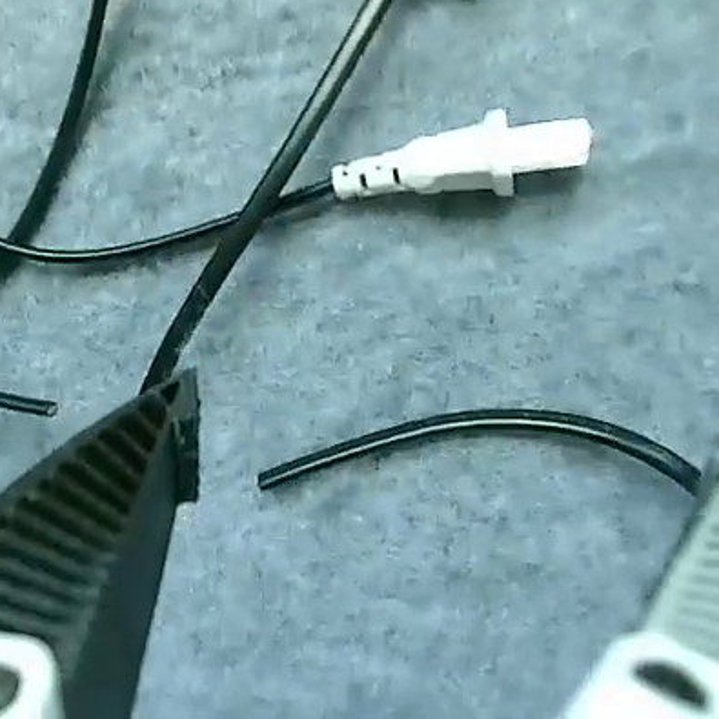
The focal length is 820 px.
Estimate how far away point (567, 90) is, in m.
0.182
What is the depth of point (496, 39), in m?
0.185
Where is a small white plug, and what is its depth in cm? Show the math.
Location: (481, 155)
Edge pixels: (373, 155), (588, 150)
Size in the image = √((588 − 373)² + (155 − 150)²) = 215 px
True size ≈ 4.4 cm
Distance = focal length × true size / size in the image = 820 × 4.4 / 215 = 16.8 cm
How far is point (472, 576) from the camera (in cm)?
19.4
